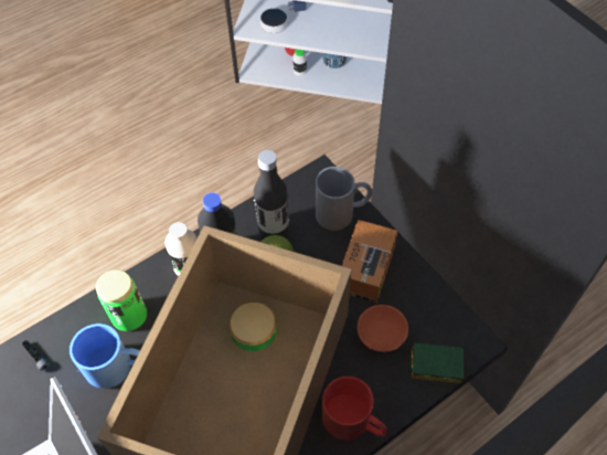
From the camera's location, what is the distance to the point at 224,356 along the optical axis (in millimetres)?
1275

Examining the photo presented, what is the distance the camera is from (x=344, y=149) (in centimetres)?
235.0

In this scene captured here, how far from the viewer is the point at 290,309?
132.2cm

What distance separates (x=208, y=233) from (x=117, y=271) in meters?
0.168

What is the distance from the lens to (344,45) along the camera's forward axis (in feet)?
7.602

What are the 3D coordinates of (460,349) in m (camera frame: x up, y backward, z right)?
(-0.213, -1.250, 0.275)

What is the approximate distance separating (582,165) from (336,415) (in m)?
0.570

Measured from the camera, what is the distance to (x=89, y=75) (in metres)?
2.540

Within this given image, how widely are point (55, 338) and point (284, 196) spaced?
0.479 m

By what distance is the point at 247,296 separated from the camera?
1338 mm

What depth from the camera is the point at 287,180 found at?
58.45 inches

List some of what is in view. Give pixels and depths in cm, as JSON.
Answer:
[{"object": "bolt", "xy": [35, 356], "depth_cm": 126.9}, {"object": "mug", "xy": [340, 207], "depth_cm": 135.3}]

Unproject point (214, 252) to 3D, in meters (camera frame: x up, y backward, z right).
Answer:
(-0.043, -1.262, -0.154)

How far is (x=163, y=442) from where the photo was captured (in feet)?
3.916

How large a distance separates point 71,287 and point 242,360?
0.993 meters
